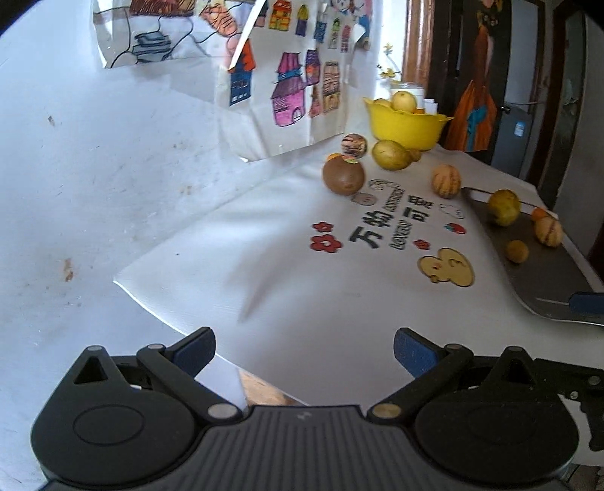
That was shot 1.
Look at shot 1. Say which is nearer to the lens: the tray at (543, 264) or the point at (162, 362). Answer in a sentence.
Of the tray at (543, 264) and the point at (162, 362), the one in front from the camera's view is the point at (162, 362).

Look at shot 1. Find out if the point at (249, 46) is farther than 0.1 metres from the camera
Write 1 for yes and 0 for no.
1

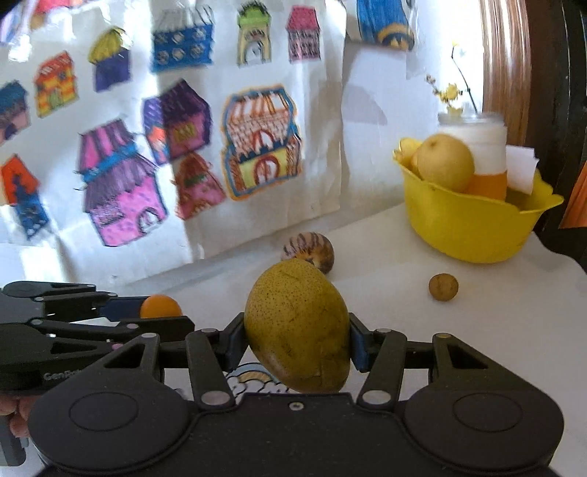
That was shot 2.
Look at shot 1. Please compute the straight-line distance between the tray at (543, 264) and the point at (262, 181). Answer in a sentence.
As the crow flies, the tray at (543, 264) to the point at (262, 181) is 0.402 metres.

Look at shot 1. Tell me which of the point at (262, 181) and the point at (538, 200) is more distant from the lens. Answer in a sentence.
Between the point at (538, 200) and the point at (262, 181), the one that lies farther from the camera is the point at (538, 200).

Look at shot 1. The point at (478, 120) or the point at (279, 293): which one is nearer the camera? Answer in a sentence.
Between the point at (279, 293) and the point at (478, 120), the nearer to the camera turns out to be the point at (279, 293).

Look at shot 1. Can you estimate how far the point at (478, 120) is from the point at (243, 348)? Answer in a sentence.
Measured in 3D, the distance from the point at (243, 348) to the point at (478, 120) is 1.387 metres.

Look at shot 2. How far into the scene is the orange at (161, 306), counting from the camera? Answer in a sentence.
Looking through the camera, the orange at (161, 306) is about 0.178 metres away.

